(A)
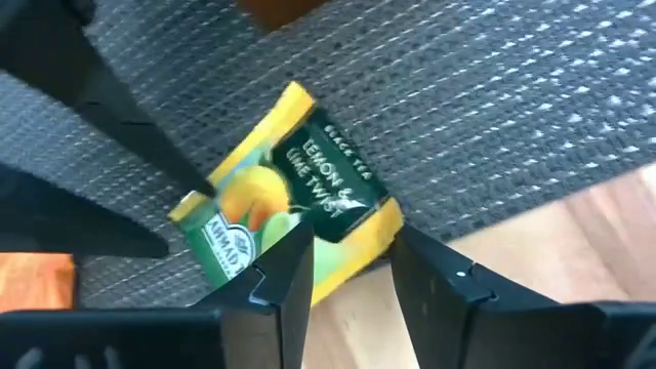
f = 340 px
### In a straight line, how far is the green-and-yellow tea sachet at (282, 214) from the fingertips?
Around 3.0 centimeters, I'd say.

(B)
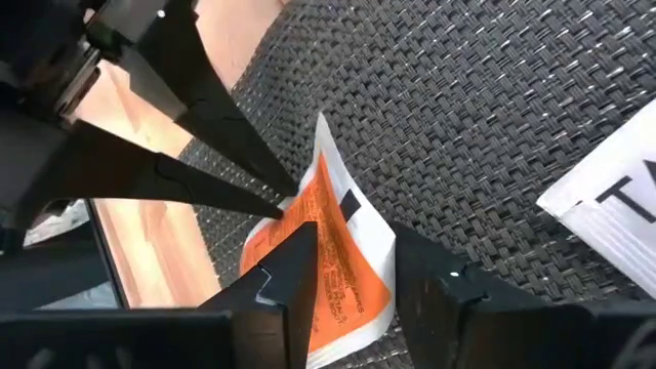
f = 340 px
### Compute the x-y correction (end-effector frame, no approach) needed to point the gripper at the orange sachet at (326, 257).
The offset is 1.0 centimeters left and 0.8 centimeters down.

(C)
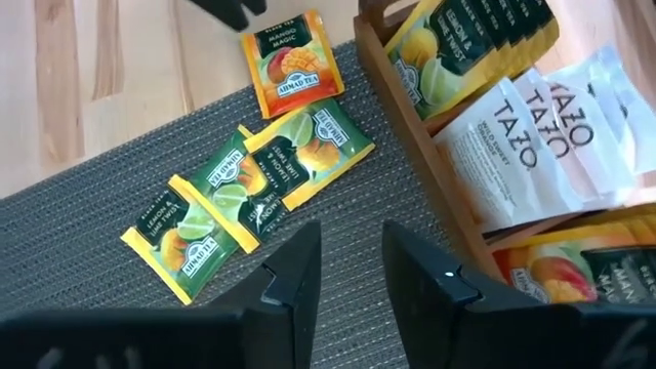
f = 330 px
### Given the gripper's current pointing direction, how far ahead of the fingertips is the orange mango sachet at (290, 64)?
I'd say 17.7 centimeters.

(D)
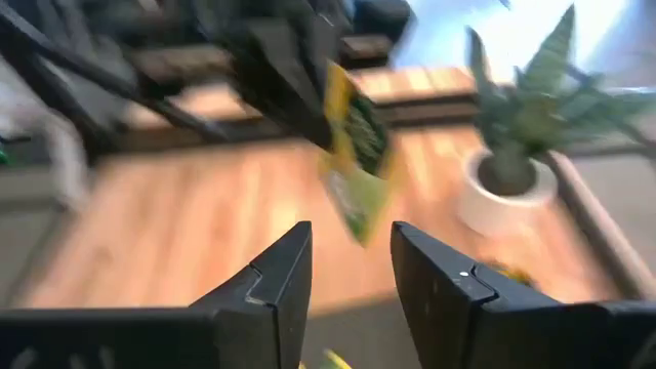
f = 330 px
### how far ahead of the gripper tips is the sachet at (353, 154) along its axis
6.3 centimeters or so.

